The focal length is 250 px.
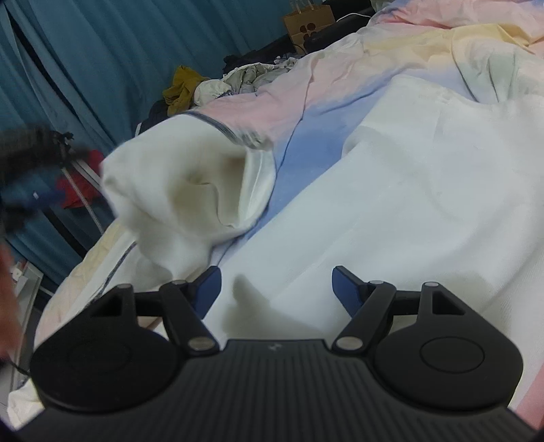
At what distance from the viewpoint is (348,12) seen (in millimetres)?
1088

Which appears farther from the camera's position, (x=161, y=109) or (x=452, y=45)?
(x=161, y=109)

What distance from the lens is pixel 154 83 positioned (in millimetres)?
1230

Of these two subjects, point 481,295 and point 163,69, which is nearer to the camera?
point 481,295

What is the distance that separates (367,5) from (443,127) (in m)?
1.33

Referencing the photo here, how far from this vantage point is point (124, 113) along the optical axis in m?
1.22

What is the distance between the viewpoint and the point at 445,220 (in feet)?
0.55

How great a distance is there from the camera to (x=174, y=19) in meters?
1.09

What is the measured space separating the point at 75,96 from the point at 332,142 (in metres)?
1.56

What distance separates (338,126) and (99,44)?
154.5 cm

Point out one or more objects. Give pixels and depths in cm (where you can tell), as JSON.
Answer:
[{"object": "dark-striped cuff", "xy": [217, 124]}, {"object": "pastel bedspread", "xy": [340, 78], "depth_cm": 40.2}, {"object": "white garment", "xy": [391, 218]}]

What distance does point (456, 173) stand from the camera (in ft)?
0.62

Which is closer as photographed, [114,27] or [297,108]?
[297,108]

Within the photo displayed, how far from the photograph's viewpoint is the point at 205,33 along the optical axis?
1218 millimetres

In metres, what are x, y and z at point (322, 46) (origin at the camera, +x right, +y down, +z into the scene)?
(0.181, -0.671, 0.847)

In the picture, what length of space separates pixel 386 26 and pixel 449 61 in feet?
1.18

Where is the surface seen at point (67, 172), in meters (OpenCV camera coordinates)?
(-1.141, -0.219, 1.004)

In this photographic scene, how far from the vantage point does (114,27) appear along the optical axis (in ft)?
3.07
